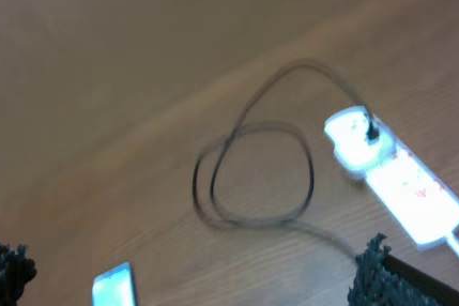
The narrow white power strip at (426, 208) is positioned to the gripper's right.
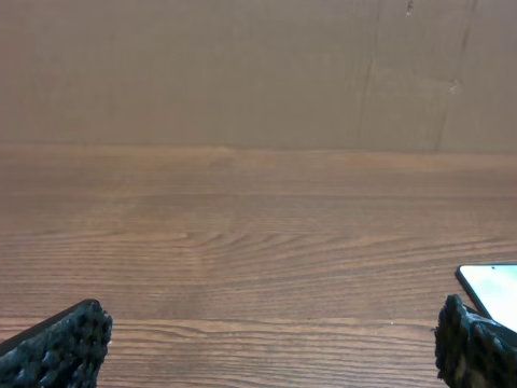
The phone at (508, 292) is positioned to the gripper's right.
